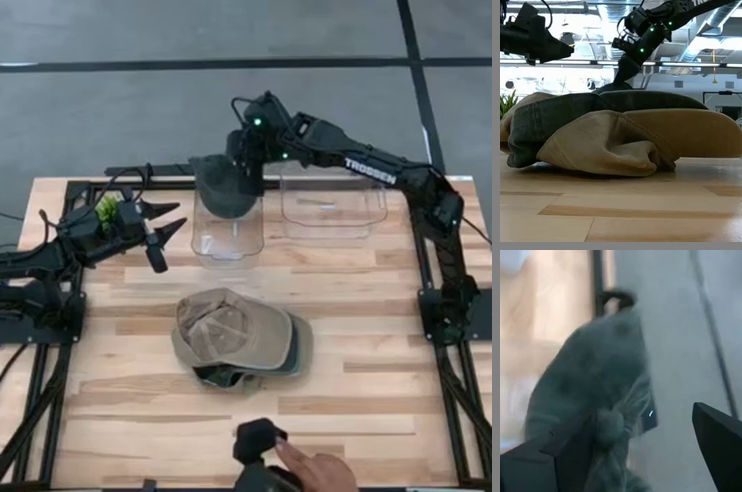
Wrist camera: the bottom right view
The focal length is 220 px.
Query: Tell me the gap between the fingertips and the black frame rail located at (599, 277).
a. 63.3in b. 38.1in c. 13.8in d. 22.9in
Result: c. 13.8in
